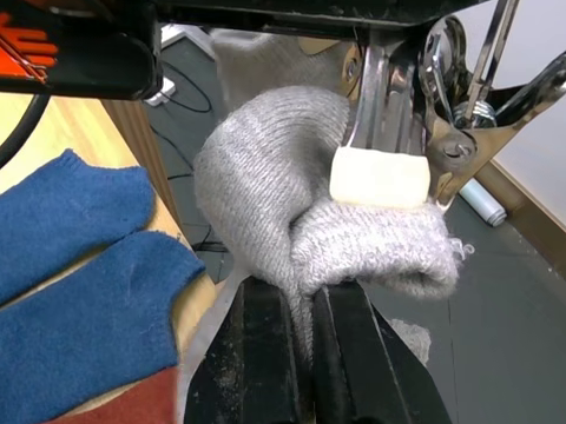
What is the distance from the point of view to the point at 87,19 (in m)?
0.077

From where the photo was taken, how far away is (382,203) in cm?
8.9

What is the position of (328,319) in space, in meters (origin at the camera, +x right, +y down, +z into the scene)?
(0.007, 0.017, 0.074)

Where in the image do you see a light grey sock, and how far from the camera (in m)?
[288,201], 0.086 m

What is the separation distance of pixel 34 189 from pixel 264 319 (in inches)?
12.51

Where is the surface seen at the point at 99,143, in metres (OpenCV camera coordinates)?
(-0.147, -0.055, 0.361)

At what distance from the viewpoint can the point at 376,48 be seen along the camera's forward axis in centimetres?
9.1

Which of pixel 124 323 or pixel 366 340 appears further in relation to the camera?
pixel 124 323

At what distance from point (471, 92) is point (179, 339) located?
0.757 feet

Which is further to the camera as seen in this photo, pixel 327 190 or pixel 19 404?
pixel 19 404

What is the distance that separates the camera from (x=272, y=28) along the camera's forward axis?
0.296ft

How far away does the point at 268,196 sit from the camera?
85mm

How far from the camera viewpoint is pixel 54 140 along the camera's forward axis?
362mm

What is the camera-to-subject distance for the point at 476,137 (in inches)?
3.87

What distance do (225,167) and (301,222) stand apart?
0.018m

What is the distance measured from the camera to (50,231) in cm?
31.1

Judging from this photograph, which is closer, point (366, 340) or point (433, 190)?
point (366, 340)
